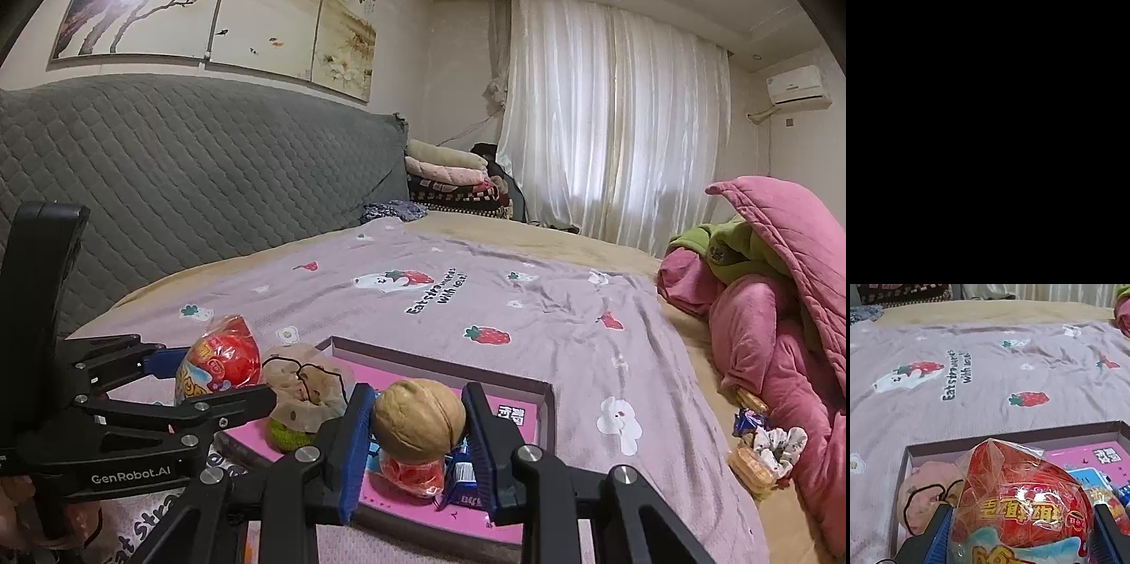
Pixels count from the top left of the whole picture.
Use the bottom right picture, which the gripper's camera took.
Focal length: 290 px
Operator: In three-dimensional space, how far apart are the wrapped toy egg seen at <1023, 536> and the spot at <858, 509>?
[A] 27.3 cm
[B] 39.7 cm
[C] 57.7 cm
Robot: A
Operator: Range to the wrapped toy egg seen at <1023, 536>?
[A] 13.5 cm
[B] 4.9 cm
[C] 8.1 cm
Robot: C
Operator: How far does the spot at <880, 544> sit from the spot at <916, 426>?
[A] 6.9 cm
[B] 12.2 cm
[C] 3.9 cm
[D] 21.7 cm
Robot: D
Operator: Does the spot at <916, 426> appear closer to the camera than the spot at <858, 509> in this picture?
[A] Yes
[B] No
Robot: B
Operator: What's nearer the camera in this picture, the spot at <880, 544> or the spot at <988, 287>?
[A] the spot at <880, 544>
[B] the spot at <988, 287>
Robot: A
